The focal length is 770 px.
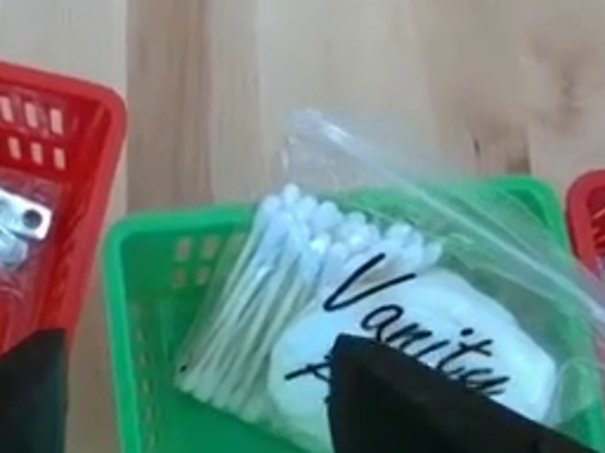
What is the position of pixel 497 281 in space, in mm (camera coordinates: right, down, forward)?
(42, 12, 186)

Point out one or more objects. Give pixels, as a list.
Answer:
- green basket (150, 343)

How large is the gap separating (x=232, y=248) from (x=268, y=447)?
0.242ft

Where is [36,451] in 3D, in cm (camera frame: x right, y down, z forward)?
(-2.9, 2.5, 7.9)

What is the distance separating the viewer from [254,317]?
197 millimetres

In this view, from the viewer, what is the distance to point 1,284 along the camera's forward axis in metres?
0.221

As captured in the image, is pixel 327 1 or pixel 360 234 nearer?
pixel 360 234

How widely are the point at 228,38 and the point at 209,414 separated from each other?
12.3 centimetres

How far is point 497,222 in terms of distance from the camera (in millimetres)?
186

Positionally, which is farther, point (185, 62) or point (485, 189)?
point (185, 62)

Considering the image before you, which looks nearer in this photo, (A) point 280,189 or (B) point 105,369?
(A) point 280,189

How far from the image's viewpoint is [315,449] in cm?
21.9

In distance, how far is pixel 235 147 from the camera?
25.2 centimetres

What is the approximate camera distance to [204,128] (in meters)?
0.251

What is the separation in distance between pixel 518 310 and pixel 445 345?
1.9 cm

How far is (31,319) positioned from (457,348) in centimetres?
12.1

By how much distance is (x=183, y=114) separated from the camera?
25.0 cm

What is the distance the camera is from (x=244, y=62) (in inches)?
10.18
